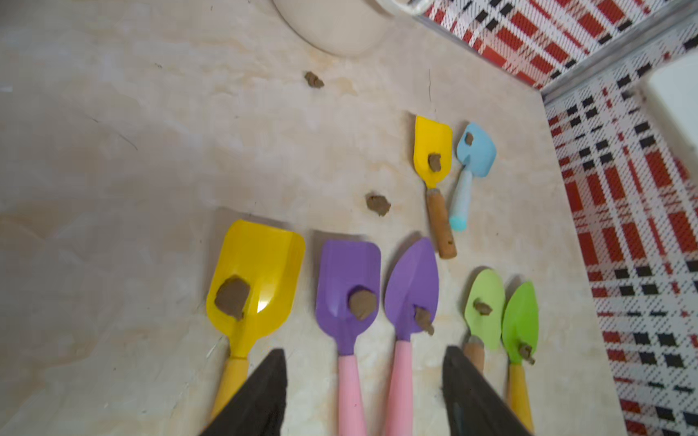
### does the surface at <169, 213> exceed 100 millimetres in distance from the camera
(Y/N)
Y

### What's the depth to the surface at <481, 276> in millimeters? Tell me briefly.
Somewhere near 370 millimetres.

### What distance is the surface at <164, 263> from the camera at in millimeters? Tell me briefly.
231 millimetres or so.

